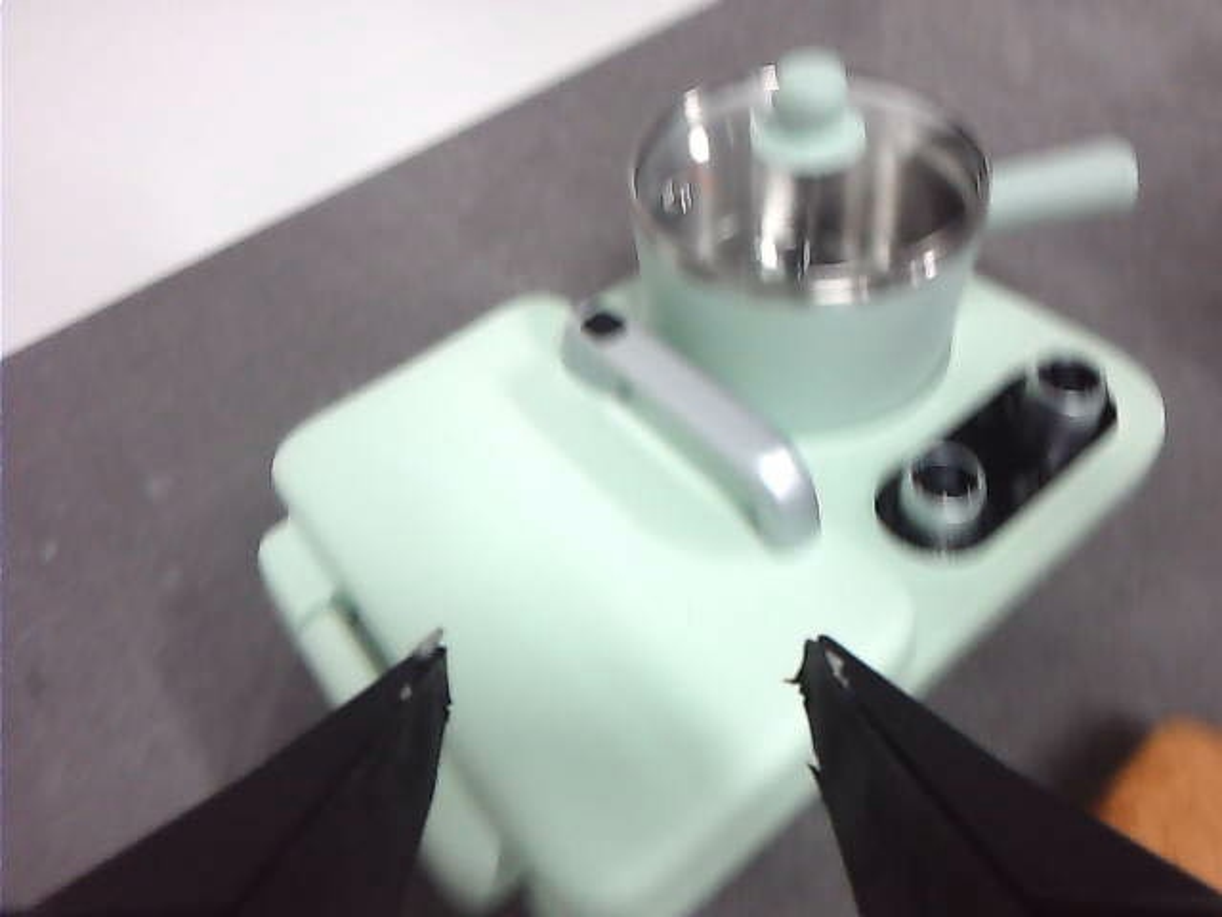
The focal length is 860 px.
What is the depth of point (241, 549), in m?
0.470
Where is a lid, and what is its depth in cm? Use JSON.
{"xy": [850, 153], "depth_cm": 36.5}
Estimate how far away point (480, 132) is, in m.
0.726
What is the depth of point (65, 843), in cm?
37.6
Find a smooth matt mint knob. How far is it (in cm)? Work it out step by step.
Pixel: (812, 134)
Opposite edges: (808, 50), (808, 174)
Apparent span = 174 − 50 = 124 px
Real span ≈ 5.4 cm
Distance = focal length × real span / apparent span = 860 × 5.4 / 124 = 37.5 cm
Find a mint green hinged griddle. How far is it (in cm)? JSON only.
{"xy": [621, 524], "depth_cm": 34.6}
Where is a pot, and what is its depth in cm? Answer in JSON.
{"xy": [760, 287], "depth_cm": 34.7}
